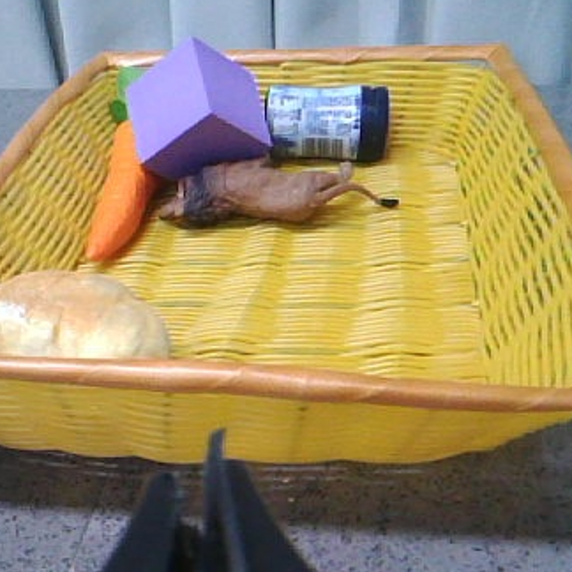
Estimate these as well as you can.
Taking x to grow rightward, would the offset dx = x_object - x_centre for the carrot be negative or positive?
negative
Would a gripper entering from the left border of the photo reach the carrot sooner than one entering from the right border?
yes
